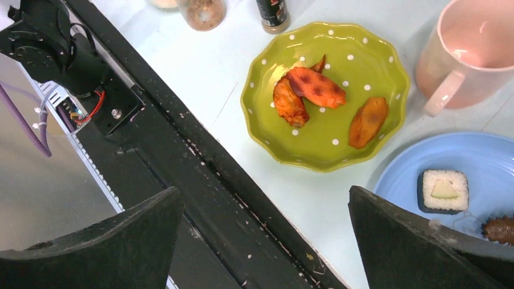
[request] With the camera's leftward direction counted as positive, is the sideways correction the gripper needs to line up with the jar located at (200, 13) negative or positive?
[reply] positive
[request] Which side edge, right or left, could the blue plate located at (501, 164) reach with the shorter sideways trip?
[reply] right
